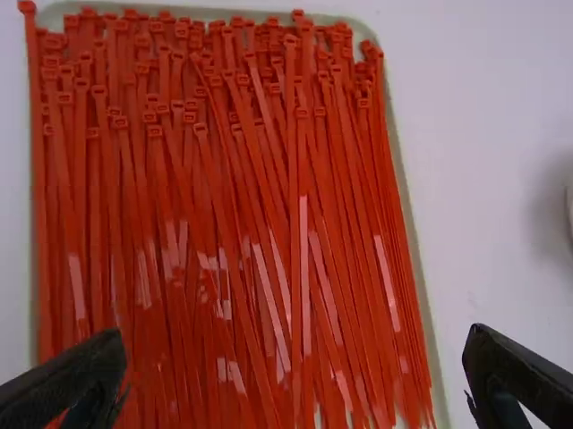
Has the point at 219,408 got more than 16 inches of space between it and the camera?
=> Nope
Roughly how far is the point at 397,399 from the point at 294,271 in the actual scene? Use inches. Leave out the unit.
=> 4.7
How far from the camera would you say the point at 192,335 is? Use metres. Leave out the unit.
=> 0.225
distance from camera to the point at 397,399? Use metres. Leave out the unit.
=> 0.248
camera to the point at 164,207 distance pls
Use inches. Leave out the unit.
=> 9.1
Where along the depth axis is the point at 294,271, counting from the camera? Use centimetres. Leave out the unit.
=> 24.4
